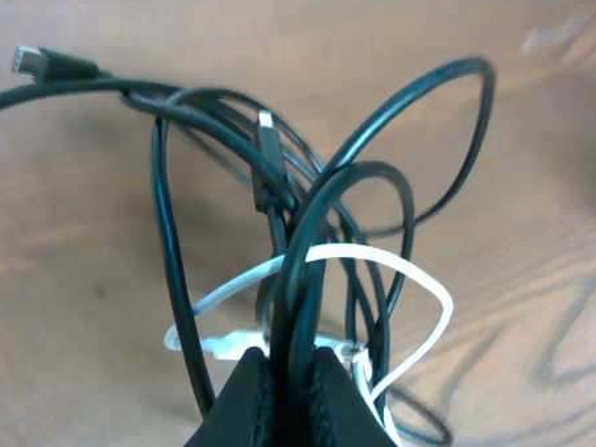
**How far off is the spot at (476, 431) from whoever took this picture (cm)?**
30 centimeters

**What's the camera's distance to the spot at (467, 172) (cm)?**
36 centimeters

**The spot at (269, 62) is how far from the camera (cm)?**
36 centimeters

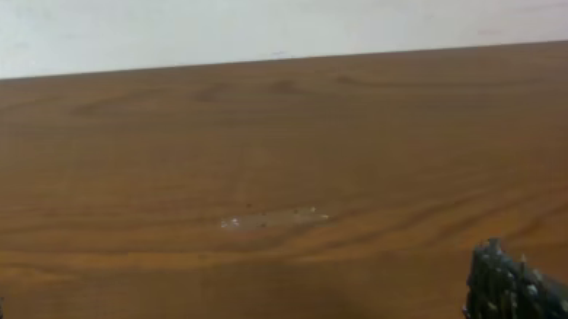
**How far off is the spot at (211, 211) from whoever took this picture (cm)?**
37 centimeters

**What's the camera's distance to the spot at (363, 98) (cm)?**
53 centimeters

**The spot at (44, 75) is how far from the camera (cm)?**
57 centimeters

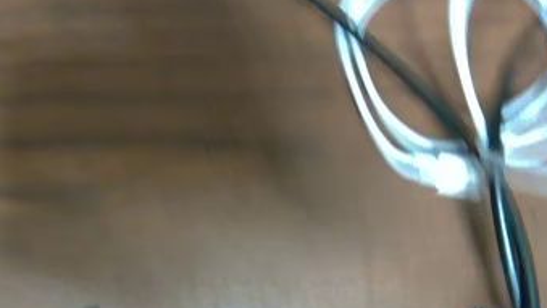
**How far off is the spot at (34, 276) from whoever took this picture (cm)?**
17 centimeters

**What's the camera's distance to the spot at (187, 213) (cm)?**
18 centimeters

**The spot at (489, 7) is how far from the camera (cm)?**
21 centimeters

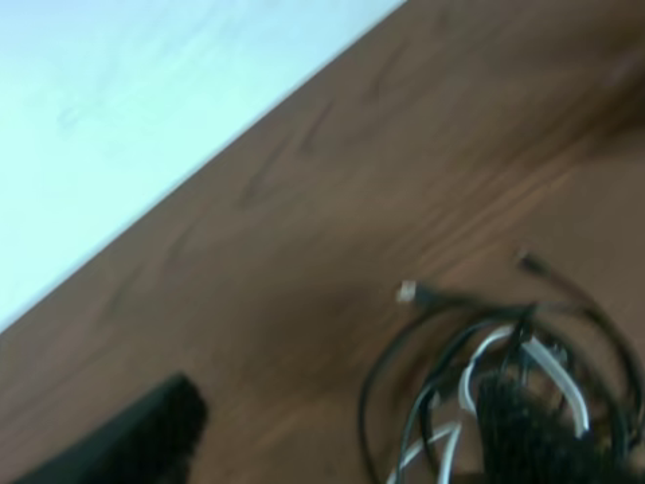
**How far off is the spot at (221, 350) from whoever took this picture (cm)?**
42 centimeters

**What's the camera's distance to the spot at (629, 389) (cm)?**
29 centimeters

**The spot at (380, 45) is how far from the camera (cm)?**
57 centimeters

